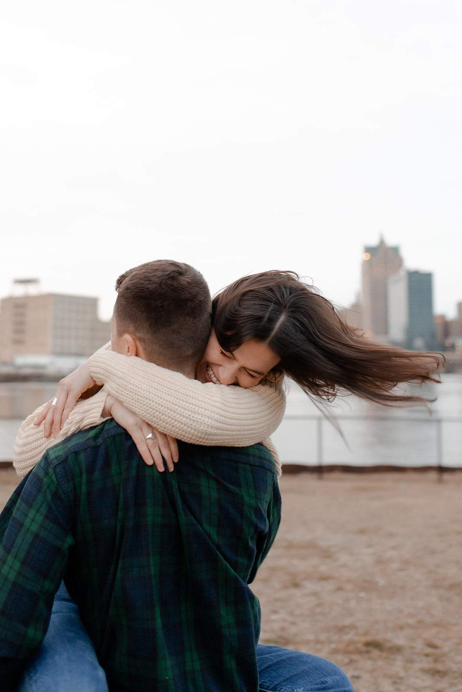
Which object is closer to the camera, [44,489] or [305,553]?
[44,489]

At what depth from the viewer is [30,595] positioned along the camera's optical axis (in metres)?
1.03

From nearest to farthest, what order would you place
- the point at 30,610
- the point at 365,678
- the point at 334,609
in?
the point at 30,610 → the point at 365,678 → the point at 334,609

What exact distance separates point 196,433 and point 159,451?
0.09 meters

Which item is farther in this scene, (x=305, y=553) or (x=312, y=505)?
(x=312, y=505)

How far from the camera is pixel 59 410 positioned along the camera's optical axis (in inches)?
51.8

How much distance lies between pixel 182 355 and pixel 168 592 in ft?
1.69

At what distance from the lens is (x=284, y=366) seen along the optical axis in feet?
5.00

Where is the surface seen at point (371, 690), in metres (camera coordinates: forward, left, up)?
(2.90, -0.74, -1.82)

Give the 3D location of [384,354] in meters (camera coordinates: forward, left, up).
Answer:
(1.51, -0.42, -0.02)

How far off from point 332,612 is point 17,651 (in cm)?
356

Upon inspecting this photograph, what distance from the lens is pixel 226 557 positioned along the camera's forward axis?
118cm

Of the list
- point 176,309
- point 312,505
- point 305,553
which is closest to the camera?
point 176,309

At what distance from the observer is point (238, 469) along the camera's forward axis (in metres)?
1.24

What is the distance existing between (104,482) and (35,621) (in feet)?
0.92

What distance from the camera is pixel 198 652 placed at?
1.16m

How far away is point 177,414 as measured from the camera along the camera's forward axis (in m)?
1.19

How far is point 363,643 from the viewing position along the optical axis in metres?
3.51

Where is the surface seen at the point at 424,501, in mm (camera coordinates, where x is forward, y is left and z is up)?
(8680, -3061, -2455)

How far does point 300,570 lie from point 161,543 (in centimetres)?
441

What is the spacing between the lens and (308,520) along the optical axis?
23.6 ft

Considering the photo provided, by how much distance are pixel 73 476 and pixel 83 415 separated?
184mm

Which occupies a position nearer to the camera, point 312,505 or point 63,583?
point 63,583
